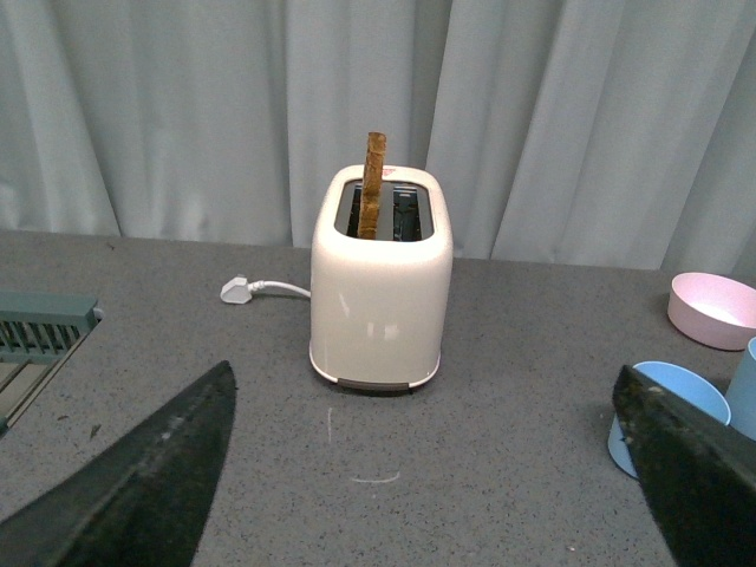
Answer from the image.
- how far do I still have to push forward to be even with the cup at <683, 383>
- About 0.233m.
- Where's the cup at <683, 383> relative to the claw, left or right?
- From what I can see, right.
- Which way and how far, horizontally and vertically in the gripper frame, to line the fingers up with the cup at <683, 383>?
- You'd move 0.257m right and 0.207m down.
